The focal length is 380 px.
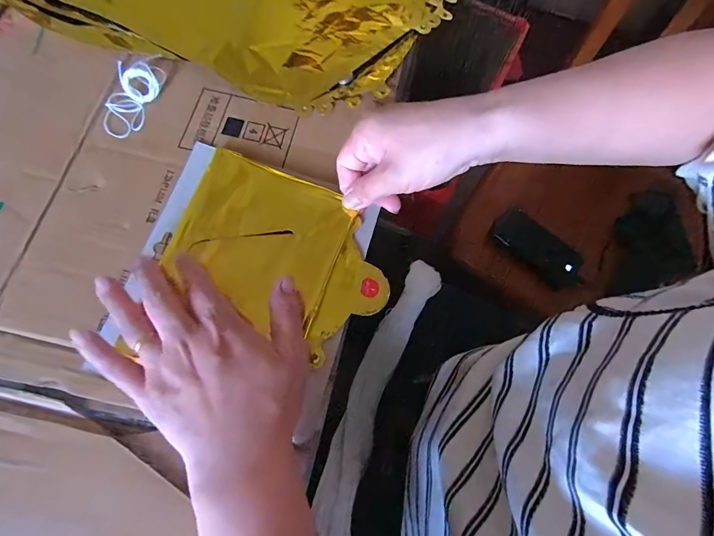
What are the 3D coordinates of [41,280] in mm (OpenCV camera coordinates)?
(-232, 9, 281)

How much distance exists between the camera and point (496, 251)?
68.1 cm

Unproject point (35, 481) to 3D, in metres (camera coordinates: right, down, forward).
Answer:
(-0.203, 0.135, 0.241)

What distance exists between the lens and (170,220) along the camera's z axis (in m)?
0.303

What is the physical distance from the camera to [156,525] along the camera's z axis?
0.236m

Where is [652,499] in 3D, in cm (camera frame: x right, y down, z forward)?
(12.1, 9.5, 15.7)

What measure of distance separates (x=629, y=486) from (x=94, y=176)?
0.398m

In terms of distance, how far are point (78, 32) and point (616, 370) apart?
0.500 metres

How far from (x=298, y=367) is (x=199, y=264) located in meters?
0.110

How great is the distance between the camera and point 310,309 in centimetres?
28.1

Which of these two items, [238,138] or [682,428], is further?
[238,138]

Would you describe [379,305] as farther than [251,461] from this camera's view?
Yes

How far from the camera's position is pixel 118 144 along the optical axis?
1.041 ft

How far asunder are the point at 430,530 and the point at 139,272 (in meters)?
0.314

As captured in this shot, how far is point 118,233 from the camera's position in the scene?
0.297 m

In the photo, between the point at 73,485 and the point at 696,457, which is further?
the point at 73,485

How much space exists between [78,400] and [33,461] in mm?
41

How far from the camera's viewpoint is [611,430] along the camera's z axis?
18.9 centimetres

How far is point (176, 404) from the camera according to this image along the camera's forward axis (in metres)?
0.213

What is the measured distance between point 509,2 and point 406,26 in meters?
1.654

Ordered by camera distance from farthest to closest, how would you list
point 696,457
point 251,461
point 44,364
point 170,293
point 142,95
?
1. point 142,95
2. point 44,364
3. point 170,293
4. point 251,461
5. point 696,457

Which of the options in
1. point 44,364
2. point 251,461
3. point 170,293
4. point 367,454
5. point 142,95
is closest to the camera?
point 251,461

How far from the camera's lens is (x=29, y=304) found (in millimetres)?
276
